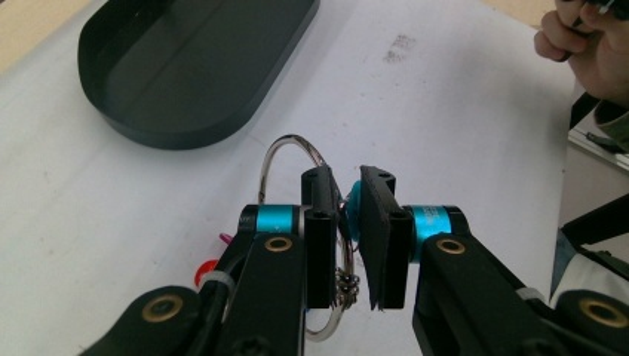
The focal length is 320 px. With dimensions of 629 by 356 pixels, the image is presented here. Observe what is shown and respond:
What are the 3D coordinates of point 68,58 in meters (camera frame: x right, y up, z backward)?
(-0.221, 0.107, -0.287)

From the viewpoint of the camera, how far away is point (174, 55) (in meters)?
0.304

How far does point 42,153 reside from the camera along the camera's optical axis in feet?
0.826

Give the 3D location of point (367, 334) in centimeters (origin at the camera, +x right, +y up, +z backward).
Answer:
(3.9, -11.7, -24.0)

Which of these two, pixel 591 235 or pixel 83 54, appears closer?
pixel 83 54

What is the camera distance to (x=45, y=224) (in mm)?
233

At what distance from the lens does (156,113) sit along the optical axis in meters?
0.278

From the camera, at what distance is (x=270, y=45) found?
32.9 centimetres

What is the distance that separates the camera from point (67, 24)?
0.301 metres

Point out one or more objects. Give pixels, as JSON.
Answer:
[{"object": "big wire key ring", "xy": [287, 149]}]

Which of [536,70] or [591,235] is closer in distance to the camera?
[536,70]

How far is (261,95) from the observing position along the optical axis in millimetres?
291

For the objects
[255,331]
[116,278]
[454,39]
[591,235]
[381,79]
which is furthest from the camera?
[591,235]

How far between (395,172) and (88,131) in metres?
0.266

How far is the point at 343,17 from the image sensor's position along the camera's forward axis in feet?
1.191

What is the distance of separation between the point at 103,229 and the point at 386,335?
22.7 centimetres

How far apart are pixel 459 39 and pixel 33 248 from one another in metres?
0.457

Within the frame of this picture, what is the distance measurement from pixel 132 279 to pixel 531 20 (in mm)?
574
